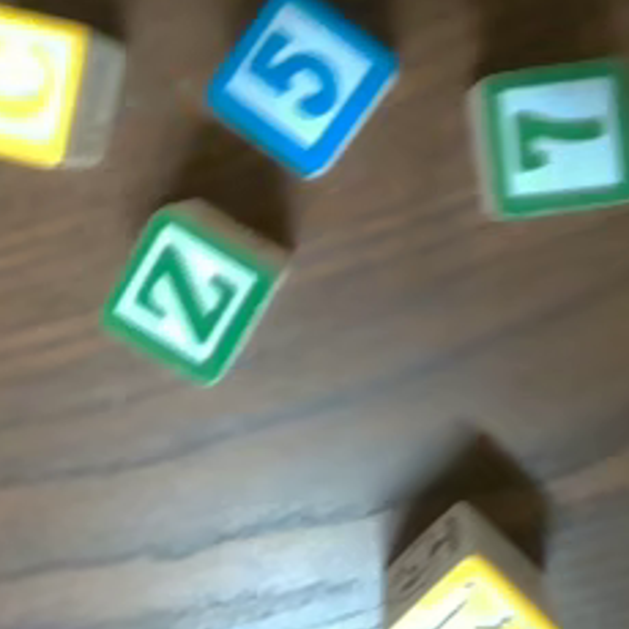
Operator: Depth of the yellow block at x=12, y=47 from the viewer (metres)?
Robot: 0.190 m
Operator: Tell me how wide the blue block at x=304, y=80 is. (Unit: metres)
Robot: 0.031 m
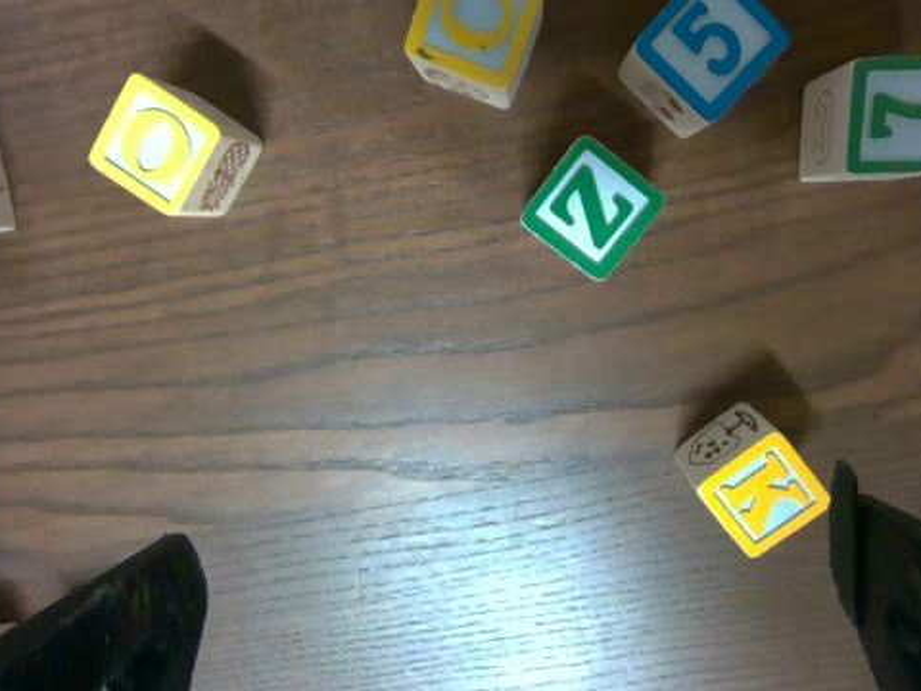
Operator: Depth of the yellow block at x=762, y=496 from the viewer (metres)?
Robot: 0.185 m
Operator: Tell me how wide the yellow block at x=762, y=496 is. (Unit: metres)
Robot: 0.029 m
